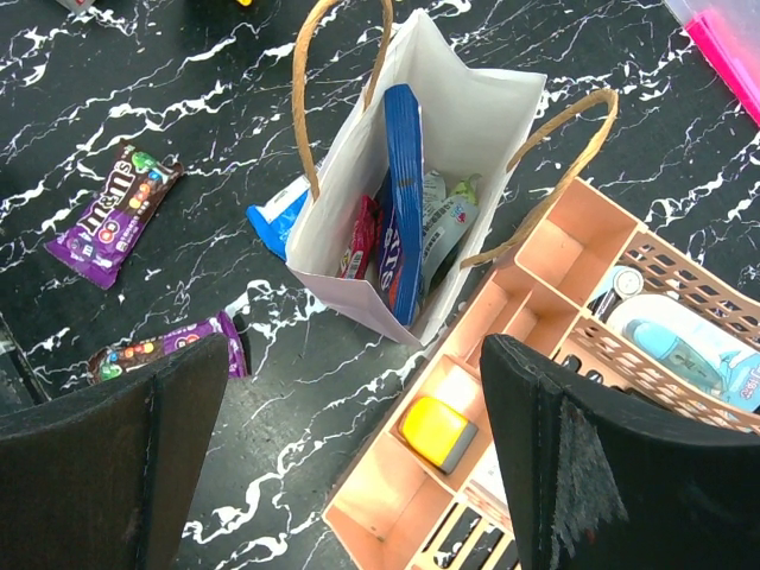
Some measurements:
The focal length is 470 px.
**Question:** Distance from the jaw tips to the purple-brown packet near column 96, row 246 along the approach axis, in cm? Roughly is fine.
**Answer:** roughly 21 cm

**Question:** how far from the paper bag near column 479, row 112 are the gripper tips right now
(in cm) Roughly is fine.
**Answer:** roughly 18 cm

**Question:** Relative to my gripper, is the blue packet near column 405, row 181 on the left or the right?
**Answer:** right

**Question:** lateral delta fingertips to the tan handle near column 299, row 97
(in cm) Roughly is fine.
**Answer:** 2 cm to the left

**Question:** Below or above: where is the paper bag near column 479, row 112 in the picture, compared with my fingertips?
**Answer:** above

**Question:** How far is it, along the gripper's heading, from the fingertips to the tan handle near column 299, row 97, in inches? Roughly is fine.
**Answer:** roughly 3 in

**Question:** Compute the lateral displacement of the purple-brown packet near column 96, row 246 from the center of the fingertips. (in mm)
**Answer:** 234 mm to the left

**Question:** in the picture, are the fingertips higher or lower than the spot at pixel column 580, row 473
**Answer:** higher

